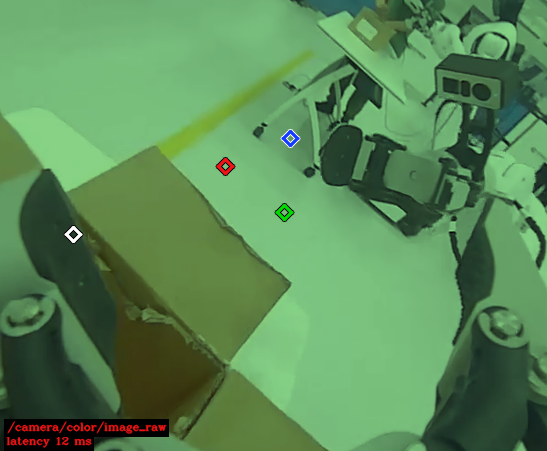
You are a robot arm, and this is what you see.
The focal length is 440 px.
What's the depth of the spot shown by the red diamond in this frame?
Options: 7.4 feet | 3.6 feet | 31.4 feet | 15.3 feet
7.4 feet
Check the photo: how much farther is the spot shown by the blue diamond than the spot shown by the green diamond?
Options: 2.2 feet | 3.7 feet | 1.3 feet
2.2 feet
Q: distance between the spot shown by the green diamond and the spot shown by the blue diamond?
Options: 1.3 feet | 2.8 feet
2.8 feet
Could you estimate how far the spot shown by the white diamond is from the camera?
0.3 feet
